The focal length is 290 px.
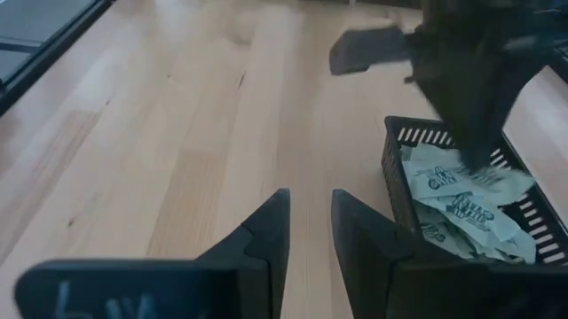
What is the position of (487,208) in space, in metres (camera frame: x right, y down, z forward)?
(0.154, 0.037, 0.215)

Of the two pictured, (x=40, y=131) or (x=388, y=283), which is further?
(x=40, y=131)

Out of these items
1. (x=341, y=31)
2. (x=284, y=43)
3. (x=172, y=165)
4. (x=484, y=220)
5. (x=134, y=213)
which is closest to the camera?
(x=484, y=220)

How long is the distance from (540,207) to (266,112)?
0.26 meters

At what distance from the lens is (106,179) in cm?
25.2

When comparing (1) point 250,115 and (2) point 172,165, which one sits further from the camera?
(1) point 250,115

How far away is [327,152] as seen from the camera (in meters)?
0.30

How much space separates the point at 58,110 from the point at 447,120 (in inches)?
14.44

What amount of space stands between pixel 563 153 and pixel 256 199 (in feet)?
1.19

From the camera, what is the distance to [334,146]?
12.00 inches

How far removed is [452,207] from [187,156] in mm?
233

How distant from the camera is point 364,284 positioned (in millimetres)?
75

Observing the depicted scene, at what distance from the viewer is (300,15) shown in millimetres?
490

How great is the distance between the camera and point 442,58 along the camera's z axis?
179mm

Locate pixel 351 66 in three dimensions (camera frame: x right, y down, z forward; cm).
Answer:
(3.8, -5.3, 16.5)

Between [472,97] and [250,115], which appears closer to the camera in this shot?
[472,97]

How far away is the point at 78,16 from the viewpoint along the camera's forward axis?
0.41 meters

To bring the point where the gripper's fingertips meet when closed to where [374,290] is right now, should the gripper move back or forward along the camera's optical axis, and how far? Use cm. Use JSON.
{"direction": "back", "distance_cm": 4.0}

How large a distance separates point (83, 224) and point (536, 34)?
0.34 m

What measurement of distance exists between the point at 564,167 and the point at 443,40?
0.27 meters

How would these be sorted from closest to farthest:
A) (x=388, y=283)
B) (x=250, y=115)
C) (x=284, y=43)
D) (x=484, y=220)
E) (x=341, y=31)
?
(x=388, y=283) < (x=484, y=220) < (x=250, y=115) < (x=284, y=43) < (x=341, y=31)

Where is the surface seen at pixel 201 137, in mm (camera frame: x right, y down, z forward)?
(-85, -22, 294)

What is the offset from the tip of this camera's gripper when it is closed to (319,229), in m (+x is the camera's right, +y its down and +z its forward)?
(0.019, 0.041, 0.134)

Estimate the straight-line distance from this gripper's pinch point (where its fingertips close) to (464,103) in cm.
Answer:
14.1

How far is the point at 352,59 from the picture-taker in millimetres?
163

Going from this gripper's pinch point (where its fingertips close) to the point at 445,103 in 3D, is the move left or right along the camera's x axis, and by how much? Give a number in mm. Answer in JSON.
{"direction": "right", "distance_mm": 99}

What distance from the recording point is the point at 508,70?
171mm
